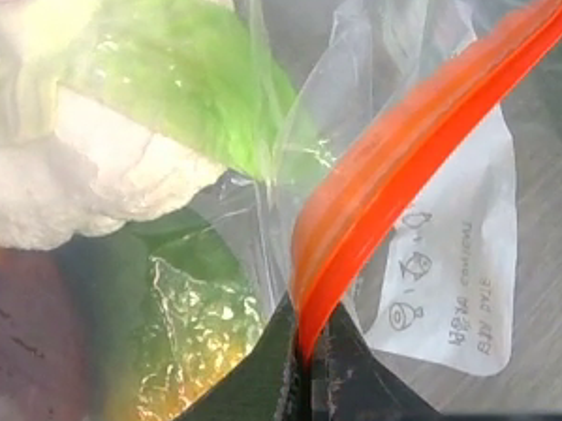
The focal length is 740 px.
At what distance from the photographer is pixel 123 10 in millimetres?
217

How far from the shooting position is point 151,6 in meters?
0.22

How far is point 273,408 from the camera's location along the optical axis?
0.09 m

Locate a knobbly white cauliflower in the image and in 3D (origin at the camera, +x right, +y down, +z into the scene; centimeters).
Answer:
(47,123), at (-6.3, -2.4, 20.6)

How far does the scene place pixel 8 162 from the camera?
8.35 inches

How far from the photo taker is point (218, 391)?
9.6cm

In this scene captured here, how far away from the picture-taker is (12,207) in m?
0.22

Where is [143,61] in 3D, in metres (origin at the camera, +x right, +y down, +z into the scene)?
(-0.039, -0.043, 0.217)

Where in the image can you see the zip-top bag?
(461, 273)

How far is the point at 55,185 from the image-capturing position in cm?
21.4

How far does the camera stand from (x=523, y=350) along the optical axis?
363 mm

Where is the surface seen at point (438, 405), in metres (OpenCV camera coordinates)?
(0.075, 0.092, 0.344)

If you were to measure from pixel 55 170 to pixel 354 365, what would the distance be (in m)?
0.13

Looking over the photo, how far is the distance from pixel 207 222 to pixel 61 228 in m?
0.07
